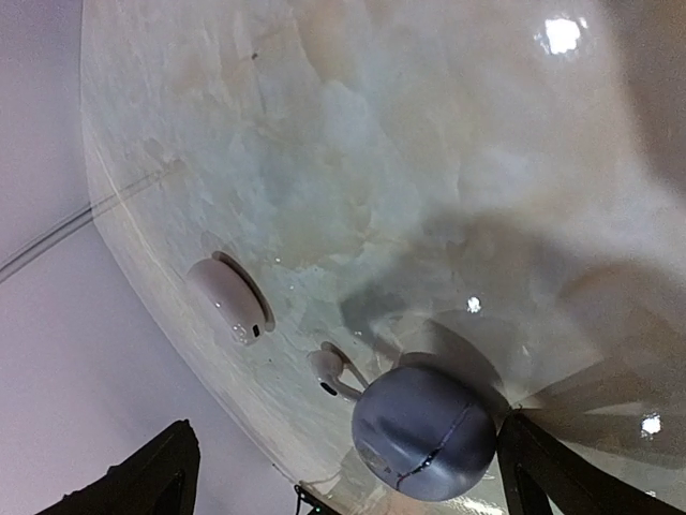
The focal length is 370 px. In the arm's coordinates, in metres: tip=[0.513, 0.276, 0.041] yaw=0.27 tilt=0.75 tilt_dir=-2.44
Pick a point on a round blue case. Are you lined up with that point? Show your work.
Round blue case: pixel (423, 432)
Spot straight below the gripper: (378, 411)
Gap right in the image ≈ 0.015 m
Gap up in the image ≈ 0.003 m
Image right, in the arm's axes = (cos(yaw), sin(yaw)) = (cos(0.27), sin(0.27)) = (0.964, 0.267)
Image up, in the arm's axes = (-sin(yaw), cos(yaw)) = (-0.267, 0.964)
Move = gap right × image right + gap up × image up = 0.015 × (0.964, 0.267) + 0.003 × (-0.267, 0.964) = (0.014, 0.007) m
New position = tip + move = (0.513, 0.276) + (0.014, 0.007) = (0.527, 0.283) m
Distance to move = √(0.014² + 0.007²) = 0.016 m
Lined up (within 0.02 m)? 0.016 < 0.02, so yes
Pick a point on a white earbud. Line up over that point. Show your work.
White earbud: pixel (327, 370)
Spot straight below the gripper: (378, 411)
Gap right in the image ≈ -0.034 m
Gap up in the image ≈ -0.030 m, ignoring height (the point only appears above the landing spot because of the viewpoint)
Image right, in the arm's axes = (cos(yaw), sin(yaw)) = (cos(0.27), sin(0.27)) = (0.964, 0.267)
Image up, in the arm's axes = (-sin(yaw), cos(yaw)) = (-0.267, 0.964)
Move = gap right × image right + gap up × image up = -0.034 × (0.964, 0.267) + (-0.030) × (-0.267, 0.964) = (-0.025, -0.038) m
New position = tip + move = (0.513, 0.276) + (-0.025, -0.038) = (0.488, 0.238) m
Distance to move = √((-0.025)² + (-0.038)²) = 0.045 m
Lined up before moving (within 0.02 m)? 0.045 ≥ 0.02, so no
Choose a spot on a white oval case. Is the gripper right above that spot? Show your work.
White oval case: pixel (227, 299)
Spot straight below the gripper: (378, 411)
Gap right in the image ≈ -0.087 m
Gap up in the image ≈ -0.018 m, ignoring height (the point only appears above the landing spot because of the viewpoint)
Image right, in the arm's axes = (cos(yaw), sin(yaw)) = (cos(0.27), sin(0.27)) = (0.964, 0.267)
Image up, in the arm's axes = (-sin(yaw), cos(yaw)) = (-0.267, 0.964)
Move = gap right × image right + gap up × image up = -0.087 × (0.964, 0.267) + (-0.018) × (-0.267, 0.964) = (-0.079, -0.041) m
New position = tip + move = (0.513, 0.276) + (-0.079, -0.041) = (0.434, 0.235) m
Distance to move = √((-0.079)² + (-0.041)²) = 0.089 m
Lined up (within 0.02 m)? 0.089 ≥ 0.02, so no
